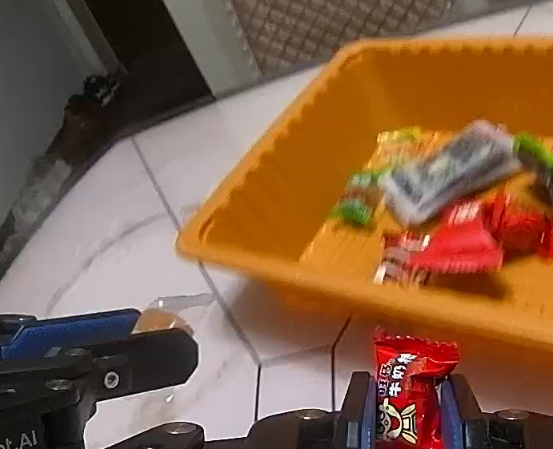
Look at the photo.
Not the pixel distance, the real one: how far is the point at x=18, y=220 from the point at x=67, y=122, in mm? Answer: 649 mm.
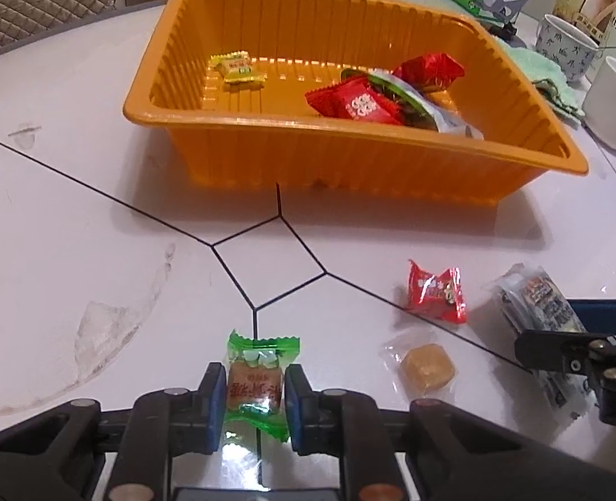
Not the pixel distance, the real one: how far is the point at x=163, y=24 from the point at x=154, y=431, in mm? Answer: 258 mm.
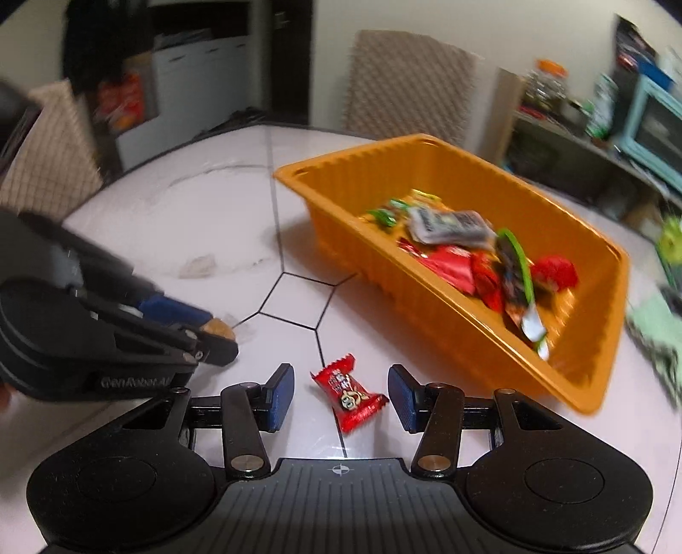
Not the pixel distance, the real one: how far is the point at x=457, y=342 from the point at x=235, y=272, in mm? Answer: 181 mm.
